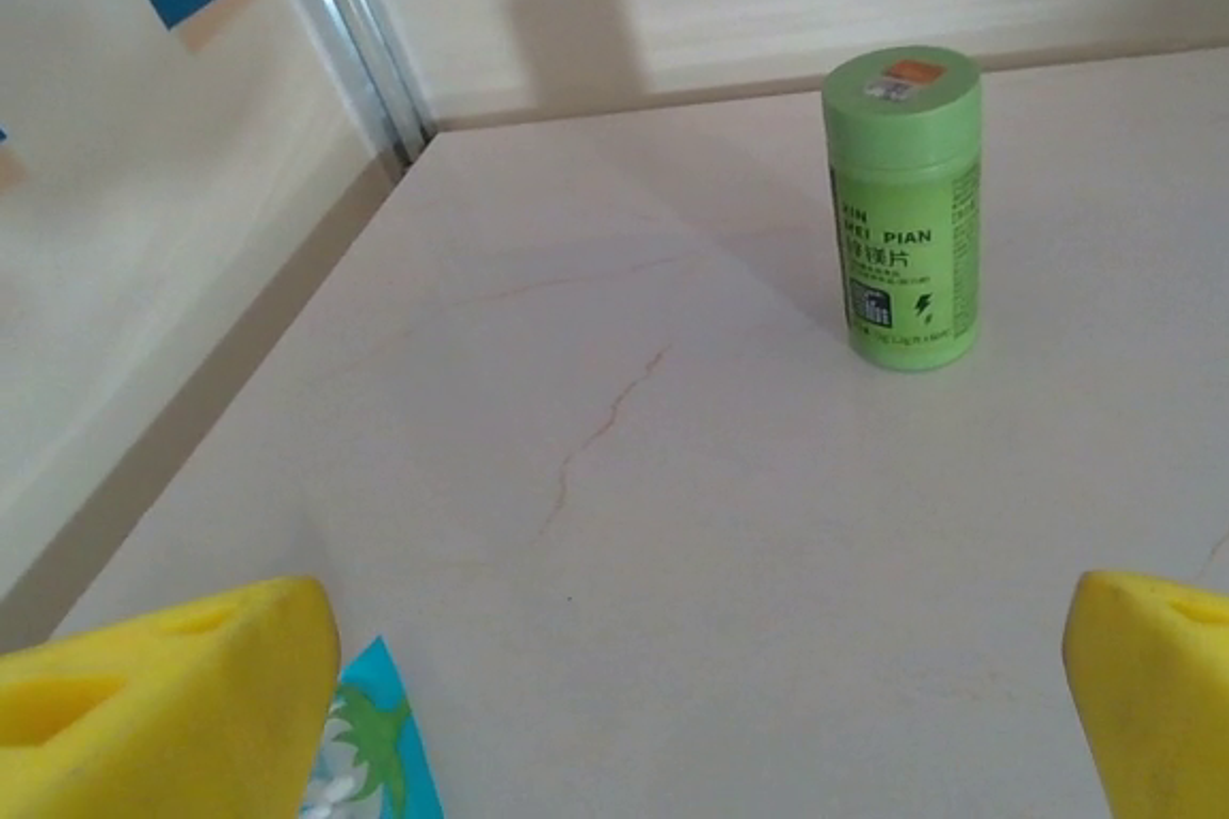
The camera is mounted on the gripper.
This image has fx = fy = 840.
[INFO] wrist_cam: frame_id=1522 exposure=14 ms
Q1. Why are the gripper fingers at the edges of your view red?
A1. They aren't red; they're yellow.

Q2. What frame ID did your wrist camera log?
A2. The logged frame ID is 1522.

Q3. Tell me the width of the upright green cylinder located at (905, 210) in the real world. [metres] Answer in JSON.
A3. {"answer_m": 0.046}

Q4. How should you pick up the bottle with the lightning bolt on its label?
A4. Close the gripper gently around its sides and keep it upright as you lift.

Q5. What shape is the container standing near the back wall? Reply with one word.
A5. Cylindrical

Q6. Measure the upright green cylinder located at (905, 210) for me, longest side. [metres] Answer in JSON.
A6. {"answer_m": 0.114}

